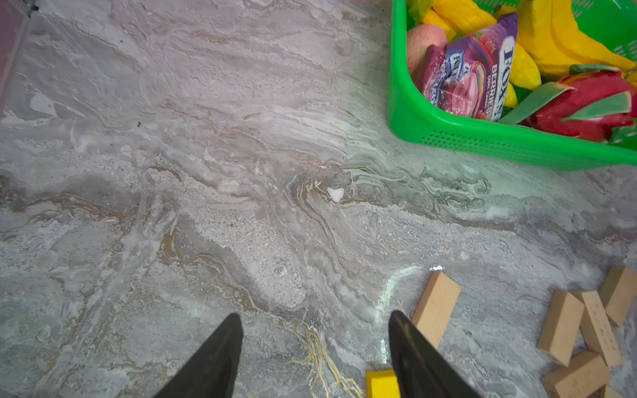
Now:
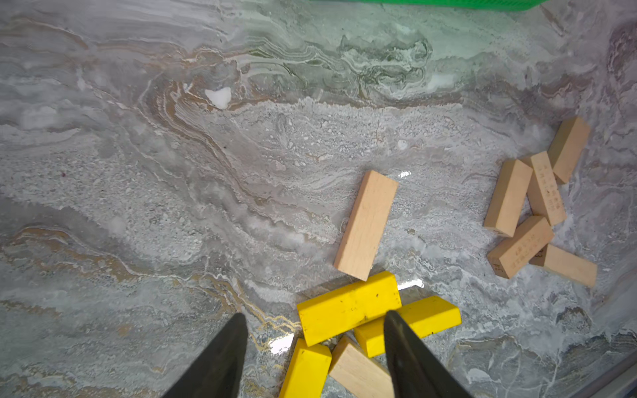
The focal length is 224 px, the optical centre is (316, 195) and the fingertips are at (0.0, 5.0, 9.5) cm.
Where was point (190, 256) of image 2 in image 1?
[294, 305]
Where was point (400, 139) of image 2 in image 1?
[463, 251]
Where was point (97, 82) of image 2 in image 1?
[266, 171]
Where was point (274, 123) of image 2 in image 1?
[369, 219]
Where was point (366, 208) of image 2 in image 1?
[434, 303]
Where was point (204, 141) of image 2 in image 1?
[321, 221]
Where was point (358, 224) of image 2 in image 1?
[426, 316]
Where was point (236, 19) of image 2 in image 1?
[355, 146]
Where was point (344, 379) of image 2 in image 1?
out of view
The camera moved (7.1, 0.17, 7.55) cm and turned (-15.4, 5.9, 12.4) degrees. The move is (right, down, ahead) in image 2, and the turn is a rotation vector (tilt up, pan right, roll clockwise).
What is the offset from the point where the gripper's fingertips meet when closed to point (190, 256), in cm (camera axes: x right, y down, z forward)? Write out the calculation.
Same point in image 1: (294, 305)
Lens distortion: small
With the camera's turn undone = (294, 305) rotated by (15.4, -5.9, -12.4) degrees = (290, 243)
Parallax in x = 290 - 190 = 100 px
Pixels from centre = 290 - 316 = -26 px
Depth = (focal length * move right - pixels from centre * move ahead) / parallax = (224 * 7.1 - (-26) * 7.55) / 100 = (1590.4 - (-196.3)) / 100 = 1786.7 / 100 = 17.9 cm
Right of the camera ~ -10.1 cm
Down from the camera ~ 4.6 cm
From the fingertips = (right, down, depth) - fingertips = (-10.1, 4.6, 17.9) - (0.0, 5.0, 9.5) = (-10.1, -0.4, 8.4) cm
Between the fingers? no
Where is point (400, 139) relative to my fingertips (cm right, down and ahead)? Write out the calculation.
Same point in image 1: (463, 251)
Lens distortion: small
With the camera's turn undone = (463, 251) rotated by (15.4, -5.9, -12.4) degrees = (432, 161)
Parallax in x = 432 - 400 = 32 px
Pixels from centre = 432 - 316 = 116 px
Depth = (focal length * move right - pixels from centre * move ahead) / parallax = (224 * 7.1 - 116 * 7.55) / 32 = (1590.4 - 875.8) / 32 = 714.6 / 32 = 22.3 cm
Right of the camera ~ 8.5 cm
Down from the camera ~ -5.2 cm
From the fingertips = (right, down, depth) - fingertips = (8.5, -5.2, 22.3) - (0.0, 5.0, 9.5) = (8.5, -10.2, 12.8) cm
Between the fingers? no
